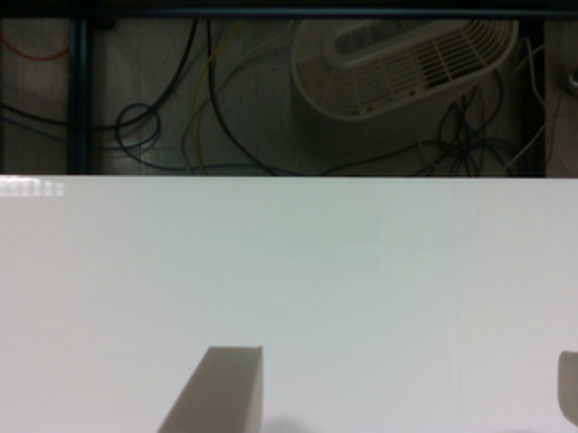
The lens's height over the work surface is 0.45 meters.
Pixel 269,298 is 0.00 meters above the work surface.
